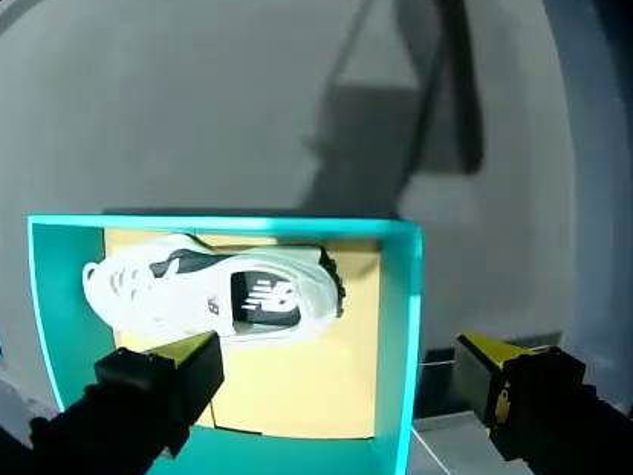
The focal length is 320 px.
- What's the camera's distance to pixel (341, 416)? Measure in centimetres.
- Roughly 36.4 cm
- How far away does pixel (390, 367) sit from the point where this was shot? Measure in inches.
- Roughly 11.2 in
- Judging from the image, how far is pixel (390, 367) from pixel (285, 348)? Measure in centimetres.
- Roughly 13.2 cm
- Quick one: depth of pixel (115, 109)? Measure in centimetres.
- Roughly 36.5 cm
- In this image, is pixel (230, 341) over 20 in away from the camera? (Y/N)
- N
